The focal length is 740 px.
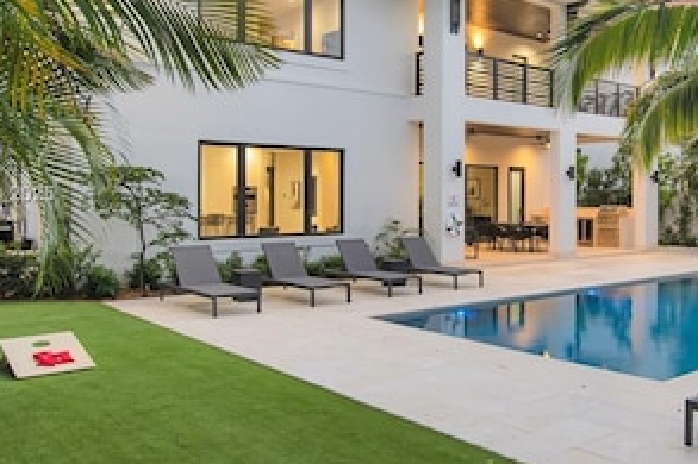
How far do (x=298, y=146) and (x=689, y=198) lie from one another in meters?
14.0

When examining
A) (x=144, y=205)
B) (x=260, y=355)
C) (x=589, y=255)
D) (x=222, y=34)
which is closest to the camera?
(x=222, y=34)

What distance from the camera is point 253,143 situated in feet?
52.7

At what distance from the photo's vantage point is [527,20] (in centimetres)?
2157

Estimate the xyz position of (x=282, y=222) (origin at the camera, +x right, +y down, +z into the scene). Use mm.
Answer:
(-1332, -235, 16981)

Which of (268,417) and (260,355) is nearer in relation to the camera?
(268,417)

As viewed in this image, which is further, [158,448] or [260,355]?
[260,355]

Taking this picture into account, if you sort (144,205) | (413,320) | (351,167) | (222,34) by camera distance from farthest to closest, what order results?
(351,167)
(144,205)
(413,320)
(222,34)

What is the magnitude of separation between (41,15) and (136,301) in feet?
37.2

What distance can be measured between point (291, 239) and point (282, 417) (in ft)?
33.7

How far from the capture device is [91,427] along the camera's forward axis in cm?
665

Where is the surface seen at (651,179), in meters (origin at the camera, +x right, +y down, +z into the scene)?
(10.18, -1.76, 23.60)

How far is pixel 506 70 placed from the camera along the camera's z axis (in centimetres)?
2013

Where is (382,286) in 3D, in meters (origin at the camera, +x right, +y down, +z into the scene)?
(0.76, 1.11, 15.57)

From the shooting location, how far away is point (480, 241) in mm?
23653

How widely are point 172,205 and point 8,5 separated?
11.6m

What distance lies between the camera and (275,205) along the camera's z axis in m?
16.9

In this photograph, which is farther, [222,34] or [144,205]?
[144,205]

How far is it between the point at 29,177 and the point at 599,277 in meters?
14.6

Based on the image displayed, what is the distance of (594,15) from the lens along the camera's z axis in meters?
7.01

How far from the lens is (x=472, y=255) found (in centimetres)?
2116

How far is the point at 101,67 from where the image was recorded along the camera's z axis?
5.14m

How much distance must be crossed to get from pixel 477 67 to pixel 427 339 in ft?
36.6
